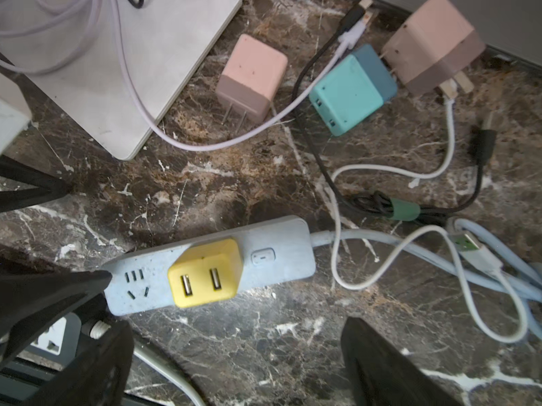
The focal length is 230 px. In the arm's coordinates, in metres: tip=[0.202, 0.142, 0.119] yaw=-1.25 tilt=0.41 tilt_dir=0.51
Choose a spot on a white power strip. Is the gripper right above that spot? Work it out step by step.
White power strip: at (275, 246)
Spot straight below the gripper: (249, 265)
Error right in the image: about 0.020 m
Error up in the image: about 0.015 m
Image right, in the arm's axes = (cos(yaw), sin(yaw)) = (cos(-1.25), sin(-1.25)) = (0.315, -0.949)
Image up, in the arm's axes = (-sin(yaw), cos(yaw)) = (0.949, 0.315)
Move = error right * image right + error up * image up = 0.020 * (0.315, -0.949) + 0.015 * (0.949, 0.315) = (0.021, -0.014) m
New position = tip + move = (0.202, 0.142) + (0.021, -0.014) = (0.223, 0.128) m
Length of the move = sqrt(0.021^2 + (-0.014)^2) = 0.025 m
Lined up (within 0.02 m)? 0.025 >= 0.02, so no
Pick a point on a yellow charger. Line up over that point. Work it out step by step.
Yellow charger: at (205, 274)
Spot straight below the gripper: (249, 265)
Error right in the image: about -0.024 m
Error up in the image: about 0.009 m, ignoring height (the point only appears below the landing spot because of the viewpoint)
Image right, in the arm's axes = (cos(yaw), sin(yaw)) = (cos(-1.25), sin(-1.25)) = (0.315, -0.949)
Image up, in the arm's axes = (-sin(yaw), cos(yaw)) = (0.949, 0.315)
Move = error right * image right + error up * image up = -0.024 * (0.315, -0.949) + 0.009 * (0.949, 0.315) = (0.001, 0.026) m
New position = tip + move = (0.202, 0.142) + (0.001, 0.026) = (0.203, 0.168) m
Length of the move = sqrt(0.001^2 + 0.026^2) = 0.026 m
Lined up already (within 0.02 m)? 0.026 >= 0.02, so no
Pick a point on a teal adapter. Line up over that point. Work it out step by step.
Teal adapter: at (356, 88)
Spot straight below the gripper: (249, 265)
Error right in the image: about 0.075 m
Error up in the image: about 0.123 m
Image right, in the arm's axes = (cos(yaw), sin(yaw)) = (cos(-1.25), sin(-1.25)) = (0.315, -0.949)
Image up, in the arm's axes = (-sin(yaw), cos(yaw)) = (0.949, 0.315)
Move = error right * image right + error up * image up = 0.075 * (0.315, -0.949) + 0.123 * (0.949, 0.315) = (0.140, -0.032) m
New position = tip + move = (0.202, 0.142) + (0.140, -0.032) = (0.342, 0.110) m
Length of the move = sqrt(0.140^2 + (-0.032)^2) = 0.144 m
Lined up already (within 0.02 m)? 0.144 >= 0.02, so no
